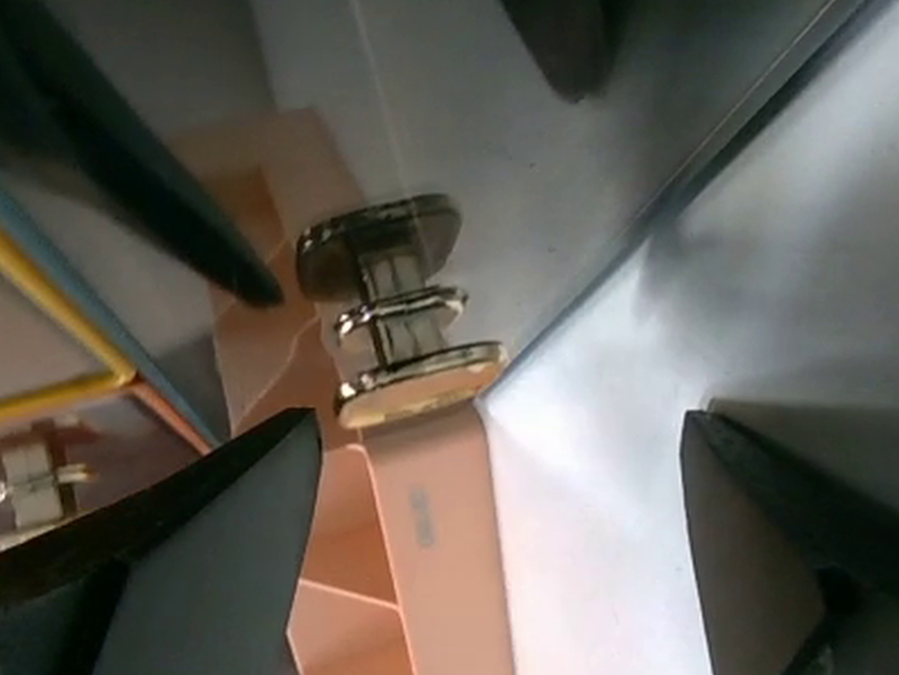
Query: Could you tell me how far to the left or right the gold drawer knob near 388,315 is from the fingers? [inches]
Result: Left by 0.6 inches
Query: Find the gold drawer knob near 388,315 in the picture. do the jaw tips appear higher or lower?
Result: Lower
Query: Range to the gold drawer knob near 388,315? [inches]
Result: ~5.2 inches
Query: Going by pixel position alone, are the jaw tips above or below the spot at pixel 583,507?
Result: Above
